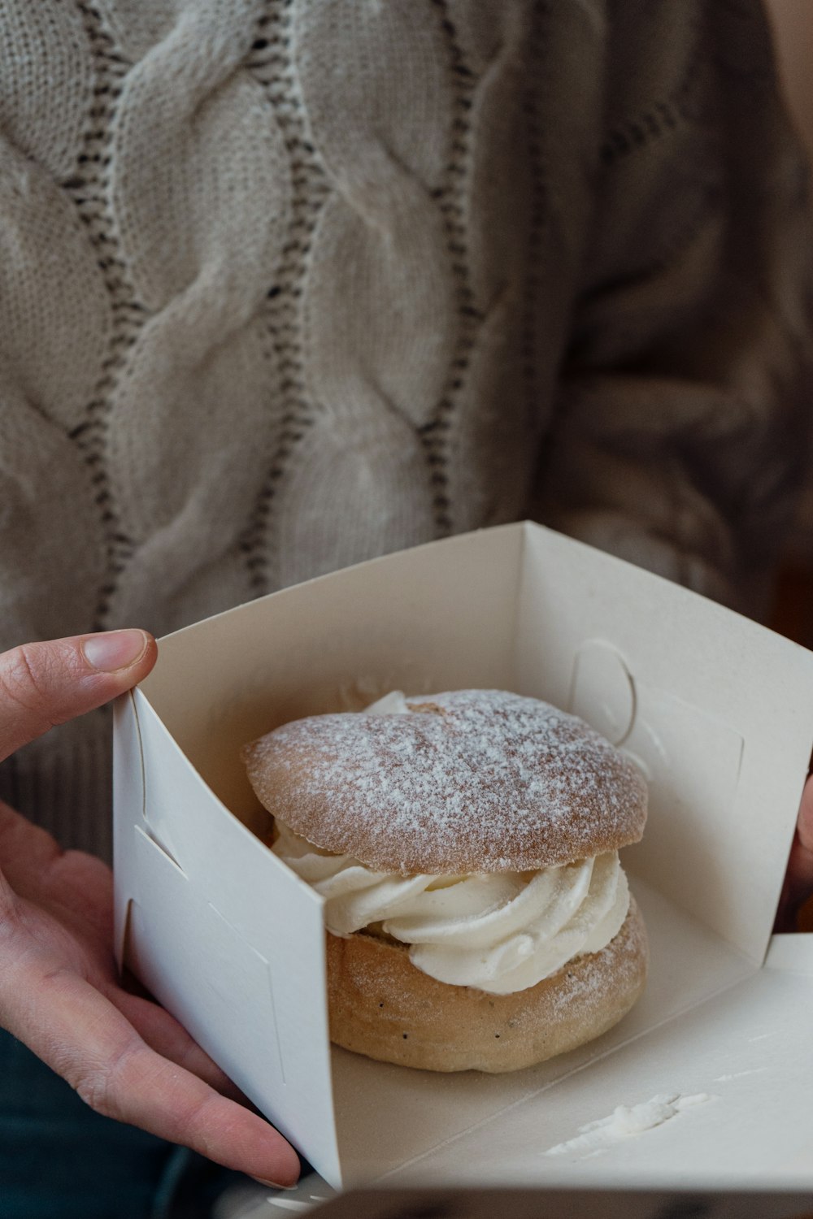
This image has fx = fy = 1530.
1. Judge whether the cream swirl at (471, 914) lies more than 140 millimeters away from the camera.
yes
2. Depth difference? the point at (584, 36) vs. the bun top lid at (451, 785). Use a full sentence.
The extra depth of the point at (584, 36) over the bun top lid at (451, 785) is 124 millimeters.
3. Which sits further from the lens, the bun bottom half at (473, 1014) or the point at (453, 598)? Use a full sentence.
From the camera's viewpoint, the farther of the point at (453, 598) and the bun bottom half at (473, 1014) is the point at (453, 598).
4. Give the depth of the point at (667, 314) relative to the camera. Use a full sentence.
The camera is separated from the point at (667, 314) by 511 millimeters.
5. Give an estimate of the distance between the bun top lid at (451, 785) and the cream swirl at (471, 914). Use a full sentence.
The direct distance between the bun top lid at (451, 785) and the cream swirl at (471, 914) works out to 30 millimeters.
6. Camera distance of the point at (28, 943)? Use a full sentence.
The point at (28, 943) lies at roughly 339 millimeters from the camera.
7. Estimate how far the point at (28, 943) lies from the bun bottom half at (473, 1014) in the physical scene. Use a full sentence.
The distance from the bun bottom half at (473, 1014) to the point at (28, 943) is 100 millimeters.
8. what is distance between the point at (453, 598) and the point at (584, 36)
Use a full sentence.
As the crow flies, the point at (453, 598) to the point at (584, 36) is 182 millimeters.
